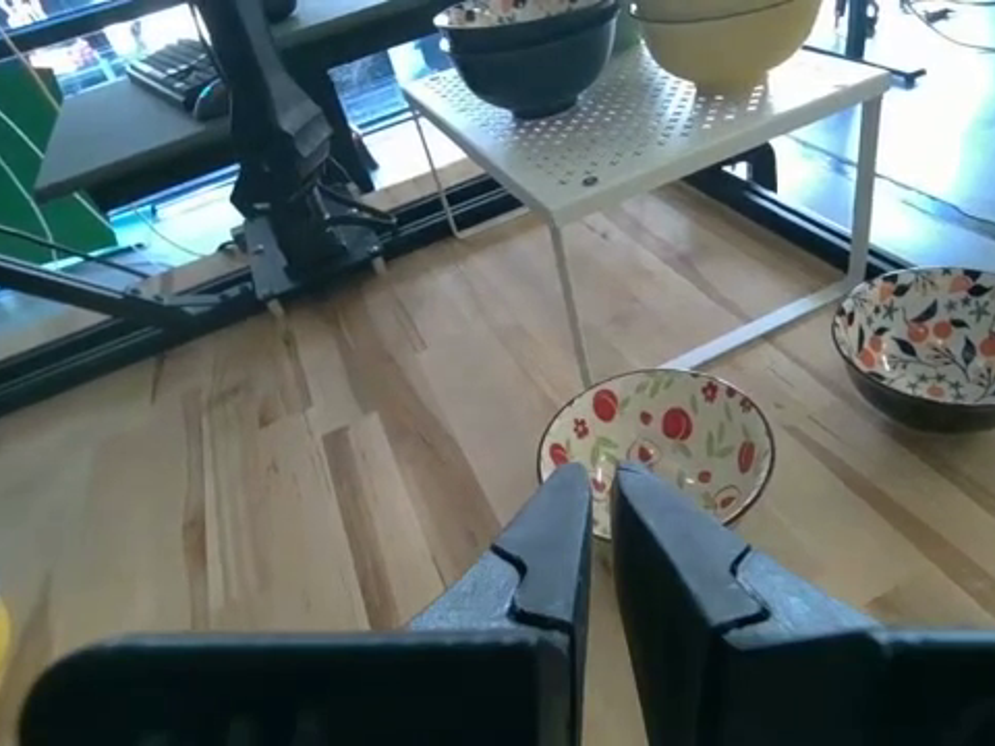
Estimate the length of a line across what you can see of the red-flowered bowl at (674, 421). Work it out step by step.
Actual size ≈ 12.2 cm
Opposite edges: (540, 464), (772, 436)
Apparent size = √((772 - 540)² + (464 - 436)²) = 234 px
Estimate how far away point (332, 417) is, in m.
0.513
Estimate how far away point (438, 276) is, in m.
0.640
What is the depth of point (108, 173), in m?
0.933
